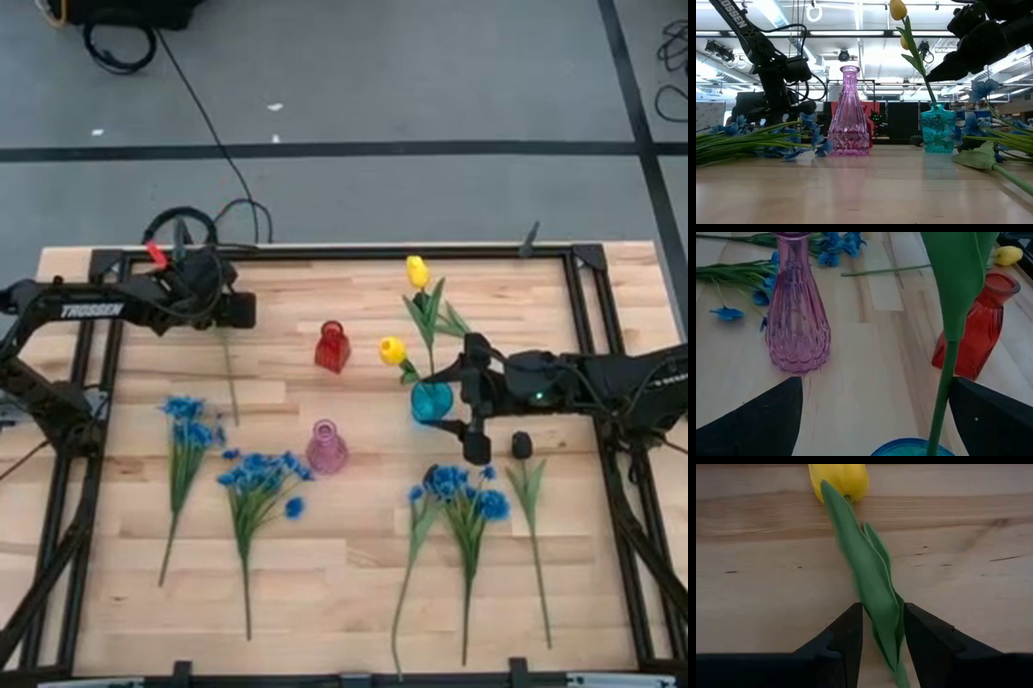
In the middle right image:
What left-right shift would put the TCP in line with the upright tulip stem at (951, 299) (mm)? Around 23mm to the right.
